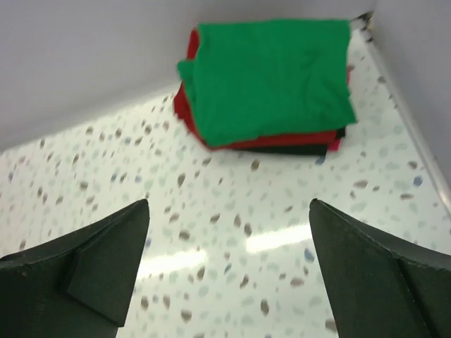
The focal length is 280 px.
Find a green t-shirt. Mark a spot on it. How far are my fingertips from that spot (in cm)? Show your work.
Where the fingertips would meet: pixel (228, 206), depth: about 14.9 cm
Green t-shirt: pixel (275, 74), depth: about 39.8 cm
Ahead = object depth - fingertip depth = 39.8 - 14.9 = 24.9 cm
Right of the fingertips: about 6.5 cm
Down from the fingertips: about -16.0 cm
Total distance = sqrt(ahead^2 + right^2 + down^2) = sqrt(24.9^2 + 6.5^2 + (-16.0)^2) = 30.3 cm
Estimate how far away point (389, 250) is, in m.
0.079
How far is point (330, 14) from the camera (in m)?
0.525
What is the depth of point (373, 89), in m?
0.479
